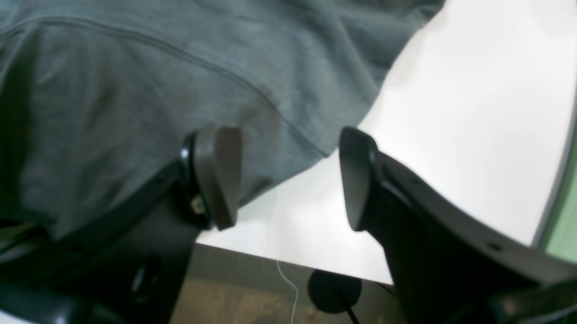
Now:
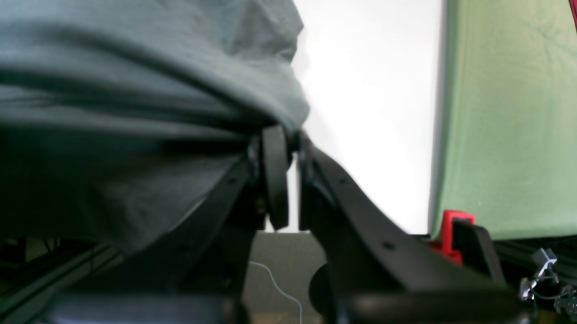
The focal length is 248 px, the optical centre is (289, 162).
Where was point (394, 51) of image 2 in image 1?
[530, 105]
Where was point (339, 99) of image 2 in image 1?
[455, 147]
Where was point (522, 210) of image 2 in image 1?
out of view
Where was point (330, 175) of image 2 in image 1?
on the gripper
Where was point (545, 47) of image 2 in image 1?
out of view
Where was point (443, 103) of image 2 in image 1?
[562, 175]
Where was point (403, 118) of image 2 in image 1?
[515, 182]
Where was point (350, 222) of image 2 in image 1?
on the gripper
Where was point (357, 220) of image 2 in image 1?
on the gripper
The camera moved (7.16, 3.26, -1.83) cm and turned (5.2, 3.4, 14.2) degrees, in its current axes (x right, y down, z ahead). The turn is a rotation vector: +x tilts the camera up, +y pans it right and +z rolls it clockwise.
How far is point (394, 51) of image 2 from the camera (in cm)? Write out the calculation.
Same point in image 1: (530, 105)
Lens distortion: small
Without the rotation = (530, 105) rotated by (-5.2, -3.4, -14.2) degrees = (481, 79)
Disparity in x = 481 - 394 = 87 px
Pixels from centre = 481 - 289 = 192 px
Depth = (focal length * move right - pixels from centre * move ahead) / disparity = (248 * 7.16 - 192 * (-1.83)) / 87 = (1775.68 - (-351.36)) / 87 = 2127.04 / 87 = 24.4 cm
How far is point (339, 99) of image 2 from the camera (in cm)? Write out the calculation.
Same point in image 1: (455, 147)
Lens distortion: small
Without the rotation = (455, 147) rotated by (-5.2, -3.4, -14.2) degrees = (428, 133)
Disparity in x = 428 - 339 = 89 px
Pixels from centre = 428 - 289 = 139 px
Depth = (focal length * move right - pixels from centre * move ahead) / disparity = (248 * 7.16 - 139 * (-1.83)) / 89 = (1775.68 - (-254.37)) / 89 = 2030.05 / 89 = 22.8 cm
